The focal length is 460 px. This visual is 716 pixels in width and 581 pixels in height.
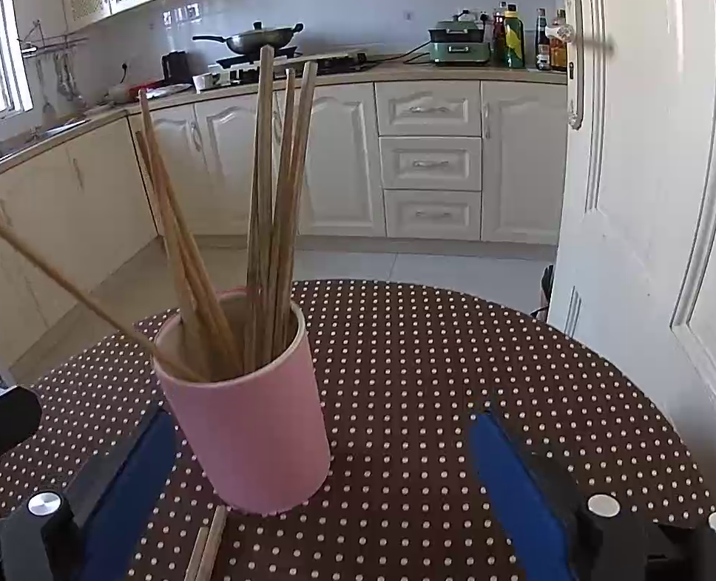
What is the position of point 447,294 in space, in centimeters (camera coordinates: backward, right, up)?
(-42.9, 8.5, -0.4)

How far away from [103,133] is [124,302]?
2.495 feet

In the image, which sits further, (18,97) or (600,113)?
(18,97)

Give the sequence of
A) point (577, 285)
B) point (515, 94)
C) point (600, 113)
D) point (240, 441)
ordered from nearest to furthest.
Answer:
1. point (240, 441)
2. point (600, 113)
3. point (577, 285)
4. point (515, 94)

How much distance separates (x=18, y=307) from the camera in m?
1.329

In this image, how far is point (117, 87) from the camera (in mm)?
2172

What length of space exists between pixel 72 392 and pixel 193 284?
212 millimetres

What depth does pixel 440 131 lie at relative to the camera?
5.274ft

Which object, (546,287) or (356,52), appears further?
(356,52)

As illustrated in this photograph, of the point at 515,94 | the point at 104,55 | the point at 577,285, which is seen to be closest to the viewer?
the point at 577,285

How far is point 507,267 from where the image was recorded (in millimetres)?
1724

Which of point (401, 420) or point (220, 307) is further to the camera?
point (401, 420)

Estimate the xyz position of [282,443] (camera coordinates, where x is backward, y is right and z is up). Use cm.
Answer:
(-21.8, -3.7, -7.7)

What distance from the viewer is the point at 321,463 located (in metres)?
0.255

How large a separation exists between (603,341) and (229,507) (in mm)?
582

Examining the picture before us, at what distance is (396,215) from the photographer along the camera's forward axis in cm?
184.5

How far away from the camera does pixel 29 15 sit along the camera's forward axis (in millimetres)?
1581

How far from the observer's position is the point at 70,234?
1.577 metres

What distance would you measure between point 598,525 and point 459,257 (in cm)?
179.8

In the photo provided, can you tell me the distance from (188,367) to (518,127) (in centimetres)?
159.0

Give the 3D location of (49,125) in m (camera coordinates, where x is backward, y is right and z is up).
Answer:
(-1.887, -1.607, 0.882)

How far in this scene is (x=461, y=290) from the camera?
162.5 cm

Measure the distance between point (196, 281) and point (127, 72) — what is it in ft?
8.738
